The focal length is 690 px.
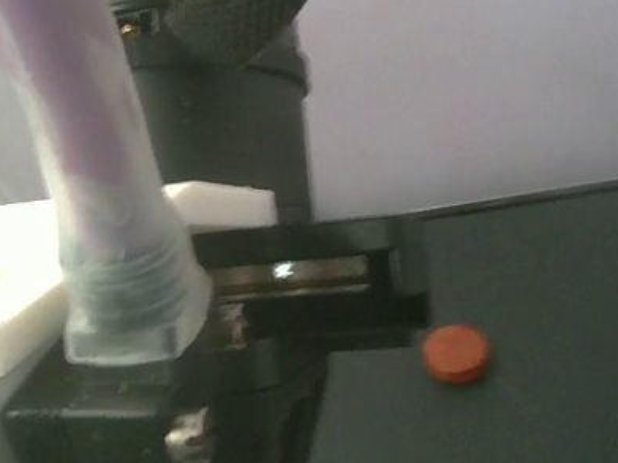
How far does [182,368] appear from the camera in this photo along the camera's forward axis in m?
0.064

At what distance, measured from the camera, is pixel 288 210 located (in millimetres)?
130

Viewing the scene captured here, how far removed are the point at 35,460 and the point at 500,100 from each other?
0.630 m

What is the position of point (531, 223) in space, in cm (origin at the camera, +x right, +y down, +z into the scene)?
(19.1, -0.7, 60.8)

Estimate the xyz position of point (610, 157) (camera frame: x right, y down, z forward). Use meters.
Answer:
(0.288, -0.071, 0.678)

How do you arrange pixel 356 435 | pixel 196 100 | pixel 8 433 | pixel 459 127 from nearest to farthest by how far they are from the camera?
pixel 8 433 < pixel 196 100 < pixel 356 435 < pixel 459 127

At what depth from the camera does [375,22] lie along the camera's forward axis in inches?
23.53

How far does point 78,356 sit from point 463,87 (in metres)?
0.610

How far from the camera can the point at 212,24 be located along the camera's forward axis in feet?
0.344

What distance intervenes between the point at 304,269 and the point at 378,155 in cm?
58.1

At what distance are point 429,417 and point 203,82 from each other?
16.06 inches

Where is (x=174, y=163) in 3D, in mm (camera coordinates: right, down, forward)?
(-23, -12, 118)

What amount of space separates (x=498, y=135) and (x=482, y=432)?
12.16 inches

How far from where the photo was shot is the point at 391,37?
1.989 feet

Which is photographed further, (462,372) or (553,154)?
(553,154)

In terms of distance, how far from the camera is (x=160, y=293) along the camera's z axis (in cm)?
6.4

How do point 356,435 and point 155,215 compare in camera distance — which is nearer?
point 155,215

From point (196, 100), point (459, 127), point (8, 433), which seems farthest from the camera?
point (459, 127)

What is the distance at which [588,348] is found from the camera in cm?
49.8

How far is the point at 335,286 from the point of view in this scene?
112 mm

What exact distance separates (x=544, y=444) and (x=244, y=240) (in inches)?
15.82

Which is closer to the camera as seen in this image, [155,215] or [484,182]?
[155,215]

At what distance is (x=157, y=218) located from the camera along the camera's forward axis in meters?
0.063
